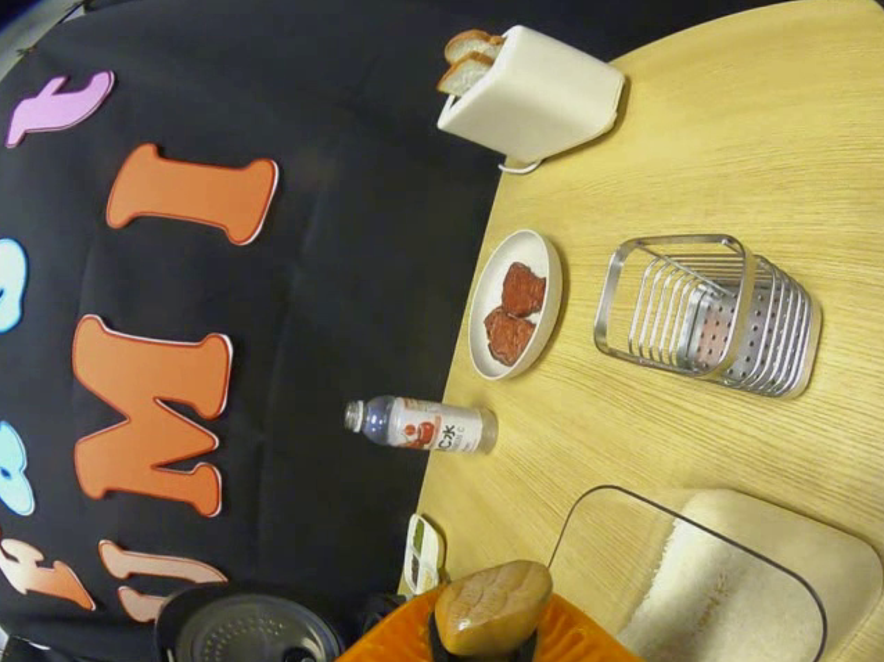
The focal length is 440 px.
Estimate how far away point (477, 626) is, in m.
0.10
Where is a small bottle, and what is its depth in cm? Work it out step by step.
Location: (408, 423)
Opposite edges: (345, 416), (495, 432)
Size in pixels = √((495 - 345)² + (432 - 416)²) = 151 px
Real size ≈ 19.3 cm
Distance from the camera = focal length · real size / size in pixels = 440 · 19.3 / 151 = 56.2 cm
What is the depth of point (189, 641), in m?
0.32
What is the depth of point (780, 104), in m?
0.21
